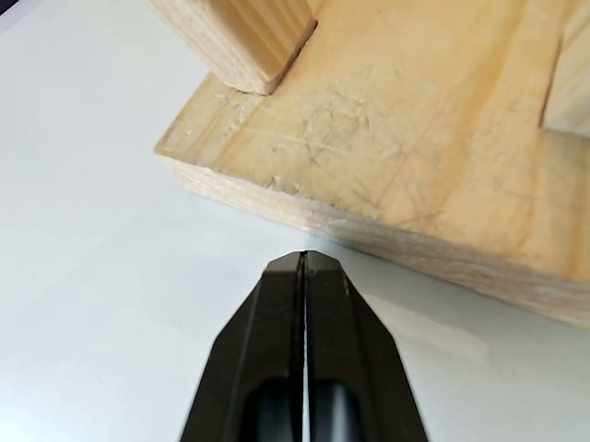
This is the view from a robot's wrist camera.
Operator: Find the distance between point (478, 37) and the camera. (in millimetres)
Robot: 95 mm or so.
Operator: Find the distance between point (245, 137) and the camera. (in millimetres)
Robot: 107 mm or so.
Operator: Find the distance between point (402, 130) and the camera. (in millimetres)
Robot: 88 mm or so.
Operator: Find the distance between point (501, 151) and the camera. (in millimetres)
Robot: 77 mm or so.
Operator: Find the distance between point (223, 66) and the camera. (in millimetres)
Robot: 109 mm or so.
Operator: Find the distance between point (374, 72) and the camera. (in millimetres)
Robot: 102 mm or so.
